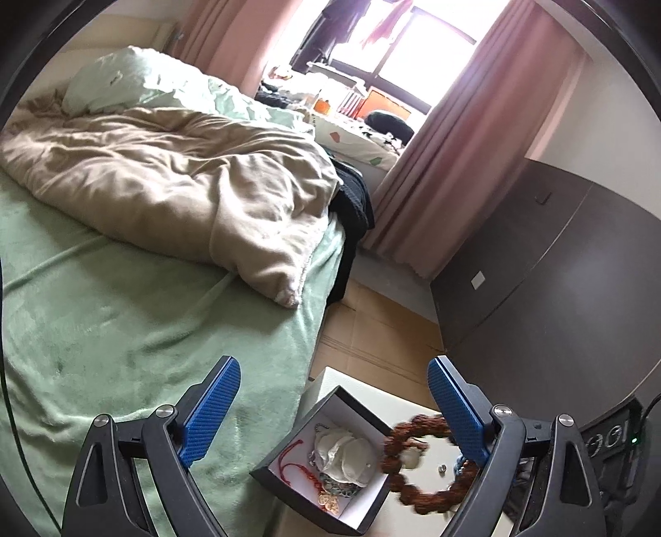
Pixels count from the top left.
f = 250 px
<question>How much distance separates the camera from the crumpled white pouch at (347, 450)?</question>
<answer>~22.6 cm</answer>
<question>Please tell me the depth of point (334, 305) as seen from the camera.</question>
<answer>~114.0 cm</answer>
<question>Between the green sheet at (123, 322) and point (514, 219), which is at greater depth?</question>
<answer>point (514, 219)</answer>
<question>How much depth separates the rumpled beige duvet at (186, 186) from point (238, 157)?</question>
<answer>~12.5 cm</answer>
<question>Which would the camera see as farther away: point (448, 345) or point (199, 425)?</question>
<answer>point (448, 345)</answer>
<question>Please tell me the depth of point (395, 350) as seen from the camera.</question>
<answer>~109.8 cm</answer>
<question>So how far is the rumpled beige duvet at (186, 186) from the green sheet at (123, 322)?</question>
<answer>~23.4 cm</answer>
